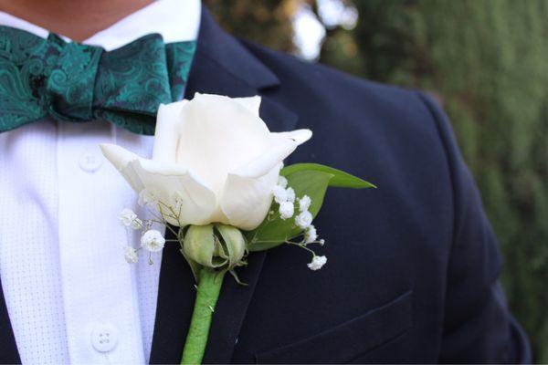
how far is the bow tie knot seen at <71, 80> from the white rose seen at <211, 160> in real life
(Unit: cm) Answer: About 11.3 cm.
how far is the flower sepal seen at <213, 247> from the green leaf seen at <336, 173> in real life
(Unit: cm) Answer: About 7.3 cm.
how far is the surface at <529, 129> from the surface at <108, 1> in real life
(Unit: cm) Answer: About 36.2 cm.
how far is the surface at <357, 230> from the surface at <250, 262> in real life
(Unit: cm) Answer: About 8.2 cm.
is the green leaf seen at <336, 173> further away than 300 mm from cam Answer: Yes.
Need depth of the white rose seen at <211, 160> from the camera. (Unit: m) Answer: About 0.464 m.
